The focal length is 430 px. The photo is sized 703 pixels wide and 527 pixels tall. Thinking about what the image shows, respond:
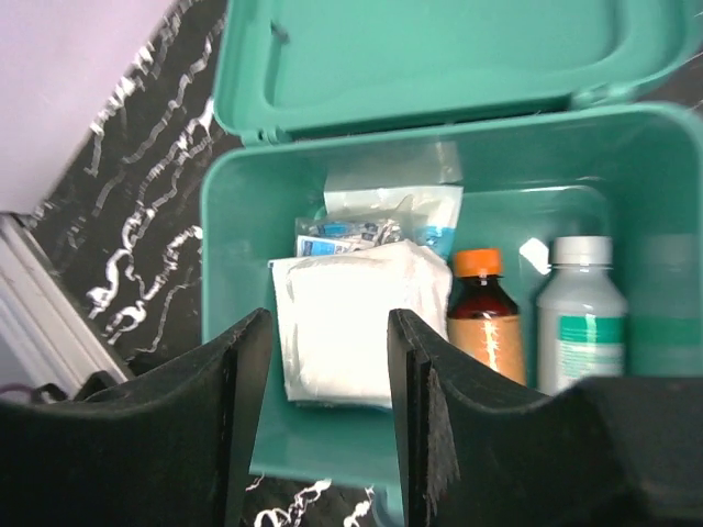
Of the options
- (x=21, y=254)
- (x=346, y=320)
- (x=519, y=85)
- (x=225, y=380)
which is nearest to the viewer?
(x=225, y=380)

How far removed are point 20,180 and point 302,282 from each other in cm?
37.3

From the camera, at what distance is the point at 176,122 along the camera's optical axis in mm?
375

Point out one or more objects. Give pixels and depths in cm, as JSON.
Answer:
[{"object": "white bottle", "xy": [582, 309], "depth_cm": 23.2}, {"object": "white packet", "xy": [358, 296], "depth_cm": 24.8}, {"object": "brown bottle", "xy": [483, 313], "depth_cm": 24.9}]

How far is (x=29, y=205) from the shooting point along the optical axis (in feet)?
1.43

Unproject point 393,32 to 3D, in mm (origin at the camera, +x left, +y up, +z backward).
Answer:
(-22, 126, -230)

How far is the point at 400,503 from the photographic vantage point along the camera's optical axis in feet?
0.60

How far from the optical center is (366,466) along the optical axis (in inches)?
8.00

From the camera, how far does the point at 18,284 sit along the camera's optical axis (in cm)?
44.0

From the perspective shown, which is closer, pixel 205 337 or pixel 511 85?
pixel 511 85

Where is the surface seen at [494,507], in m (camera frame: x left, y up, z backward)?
(-0.020, -0.033, -0.060)

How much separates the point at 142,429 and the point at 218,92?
21.1cm

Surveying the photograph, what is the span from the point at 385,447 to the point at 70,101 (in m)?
0.43

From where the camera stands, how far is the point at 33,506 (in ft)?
0.13

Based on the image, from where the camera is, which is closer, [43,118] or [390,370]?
[390,370]

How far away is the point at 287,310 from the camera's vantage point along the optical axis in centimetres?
26.3

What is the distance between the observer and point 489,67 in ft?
0.66

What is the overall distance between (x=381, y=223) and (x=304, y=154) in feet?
0.29
